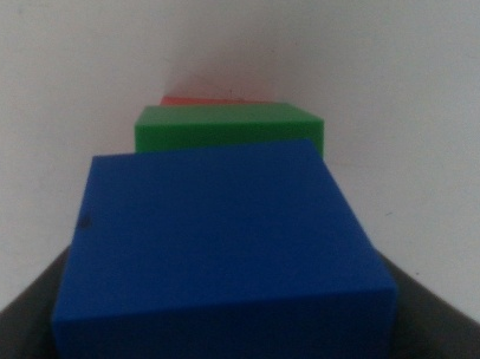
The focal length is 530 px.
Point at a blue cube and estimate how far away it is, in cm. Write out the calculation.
Pixel: (219, 242)
Edge pixels: (71, 249), (374, 249)
Span in pixels = 374 − 71 = 303 px
Physical span ≈ 5.7 cm
Distance from the camera = focal length × physical span / span in pixels = 530 × 5.7 / 303 = 10.0 cm
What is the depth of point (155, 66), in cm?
22.3
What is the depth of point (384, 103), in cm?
23.8
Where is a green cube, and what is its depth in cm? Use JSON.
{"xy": [224, 126], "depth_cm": 14.2}
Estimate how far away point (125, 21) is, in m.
0.219
